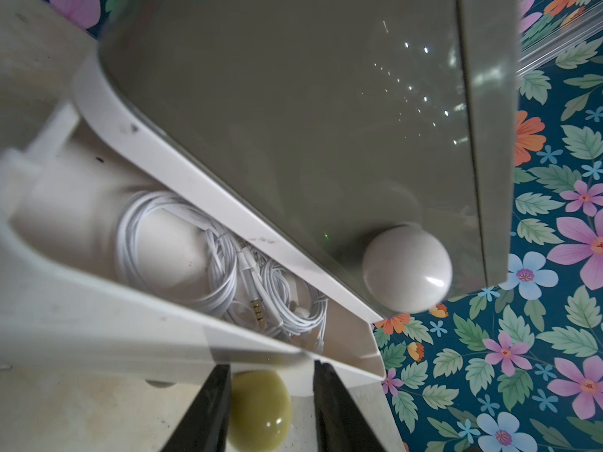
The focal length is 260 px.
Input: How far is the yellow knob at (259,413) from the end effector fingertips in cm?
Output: 1.6 centimetres
